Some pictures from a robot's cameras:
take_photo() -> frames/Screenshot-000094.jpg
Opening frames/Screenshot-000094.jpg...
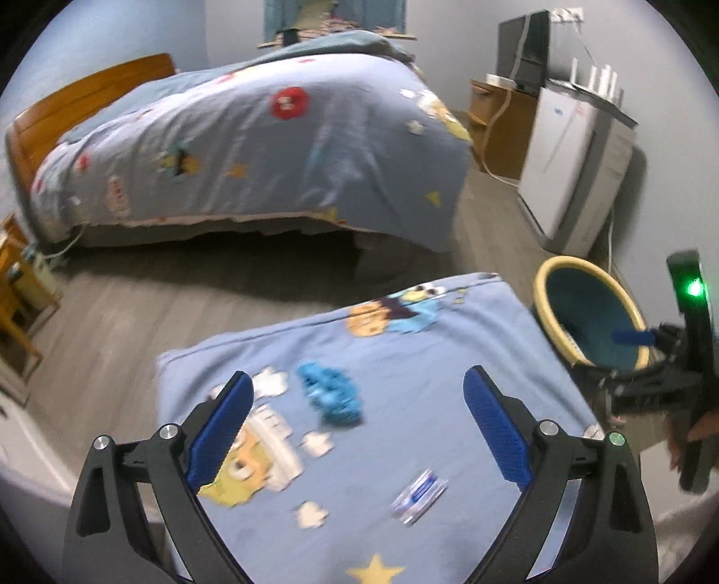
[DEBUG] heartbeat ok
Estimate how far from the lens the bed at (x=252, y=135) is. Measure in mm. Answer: 467 millimeters
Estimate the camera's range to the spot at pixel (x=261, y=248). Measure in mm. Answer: 822 millimeters
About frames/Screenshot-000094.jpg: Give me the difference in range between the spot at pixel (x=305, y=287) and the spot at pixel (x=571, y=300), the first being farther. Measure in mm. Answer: 275 millimeters
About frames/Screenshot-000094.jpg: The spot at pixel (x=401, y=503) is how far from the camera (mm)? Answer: 212 millimeters
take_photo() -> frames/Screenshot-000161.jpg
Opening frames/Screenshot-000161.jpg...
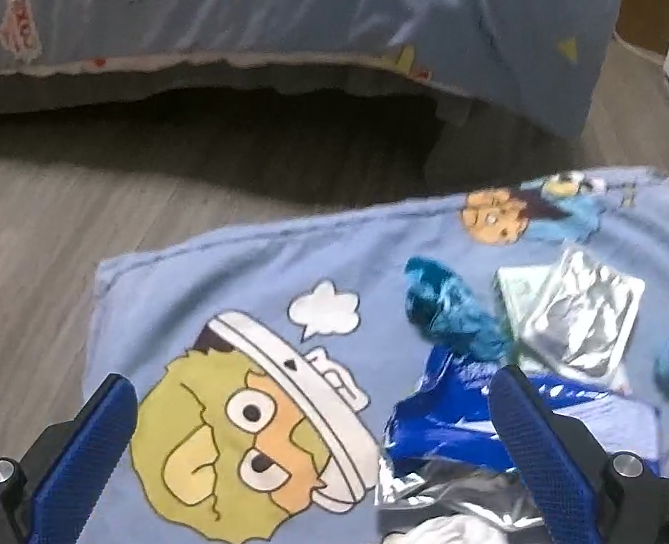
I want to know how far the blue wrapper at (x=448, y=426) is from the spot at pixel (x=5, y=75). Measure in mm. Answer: 1092 millimeters
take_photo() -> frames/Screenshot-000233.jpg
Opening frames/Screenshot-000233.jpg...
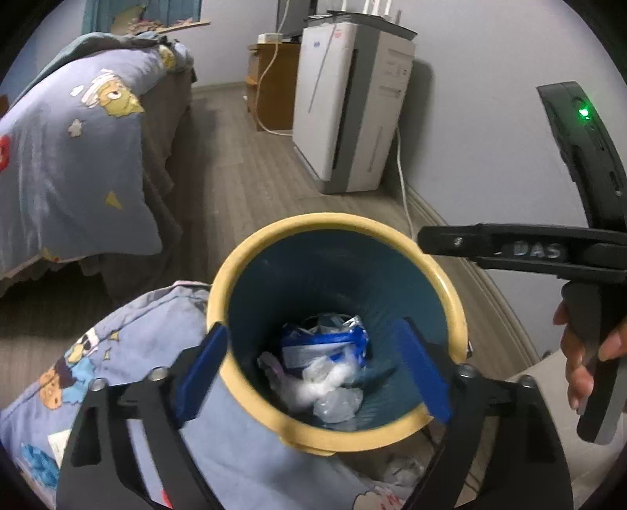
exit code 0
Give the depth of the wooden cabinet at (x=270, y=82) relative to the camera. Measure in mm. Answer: 945 millimeters
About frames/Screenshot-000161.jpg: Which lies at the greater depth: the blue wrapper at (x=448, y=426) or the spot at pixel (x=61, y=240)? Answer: the spot at pixel (x=61, y=240)
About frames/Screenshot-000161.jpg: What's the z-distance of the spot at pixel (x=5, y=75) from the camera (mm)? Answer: 725 millimeters
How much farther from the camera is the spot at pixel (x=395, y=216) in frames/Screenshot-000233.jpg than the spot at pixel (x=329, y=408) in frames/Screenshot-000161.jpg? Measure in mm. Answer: 524 millimeters
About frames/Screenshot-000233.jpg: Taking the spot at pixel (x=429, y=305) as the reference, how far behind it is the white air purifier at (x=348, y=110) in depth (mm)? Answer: 313 millimeters
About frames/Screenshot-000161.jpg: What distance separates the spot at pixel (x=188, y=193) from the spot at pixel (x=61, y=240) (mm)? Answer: 237 millimeters
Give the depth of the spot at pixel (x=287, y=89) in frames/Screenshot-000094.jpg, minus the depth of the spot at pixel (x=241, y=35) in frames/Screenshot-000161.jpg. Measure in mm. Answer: -104 millimeters
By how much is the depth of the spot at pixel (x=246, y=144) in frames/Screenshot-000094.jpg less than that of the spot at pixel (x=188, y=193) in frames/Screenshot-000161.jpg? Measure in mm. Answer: 209 millimeters
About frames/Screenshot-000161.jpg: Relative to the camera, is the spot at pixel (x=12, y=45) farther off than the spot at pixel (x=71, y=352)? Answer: yes
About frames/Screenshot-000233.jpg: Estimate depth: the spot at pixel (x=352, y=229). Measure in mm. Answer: 298 millimeters
